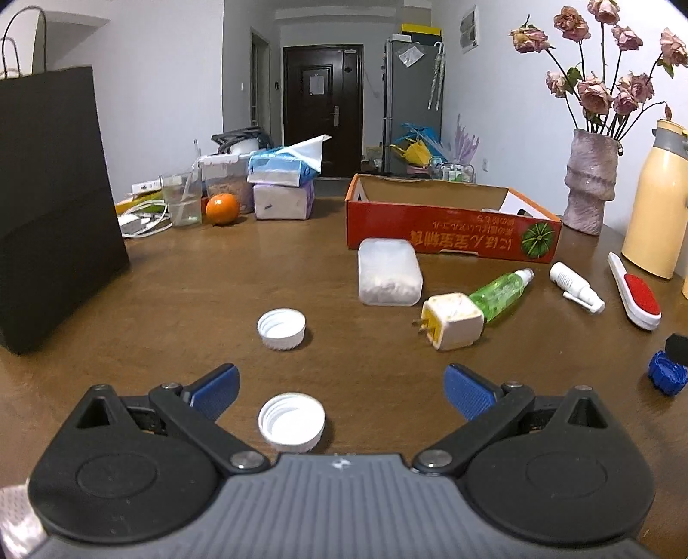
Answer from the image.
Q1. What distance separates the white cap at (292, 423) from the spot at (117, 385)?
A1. 16.2 cm

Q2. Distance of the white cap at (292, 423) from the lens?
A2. 18.2 cm

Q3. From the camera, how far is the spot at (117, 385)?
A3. 21.3 cm

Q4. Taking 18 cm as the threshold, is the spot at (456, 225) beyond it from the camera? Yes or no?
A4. Yes

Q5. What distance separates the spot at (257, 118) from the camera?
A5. 350.1 cm

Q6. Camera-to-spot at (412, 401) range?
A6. 21.7 cm

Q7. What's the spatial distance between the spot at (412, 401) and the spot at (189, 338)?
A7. 20.4 cm

